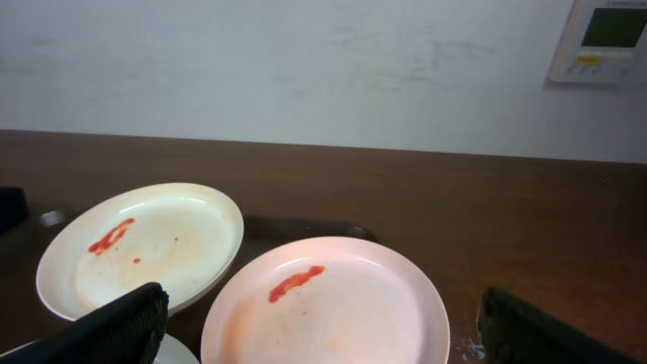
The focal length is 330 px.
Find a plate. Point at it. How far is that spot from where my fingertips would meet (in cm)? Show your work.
Where the fingertips would meet: pixel (319, 301), depth ≈ 9.5 cm
Plate: pixel (329, 301), depth ≈ 29.7 cm
Forward = object depth - fingertip depth = 29.7 - 9.5 = 20.2 cm
Right of the fingertips ≈ 0.8 cm
Down from the fingertips ≈ 7.5 cm
Total distance = √(forward² + right² + down²) = √(20.2² + 0.8² + 7.5²) = 21.6 cm
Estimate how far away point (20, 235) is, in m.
0.378
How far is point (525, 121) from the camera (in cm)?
58.7
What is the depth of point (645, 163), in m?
0.604
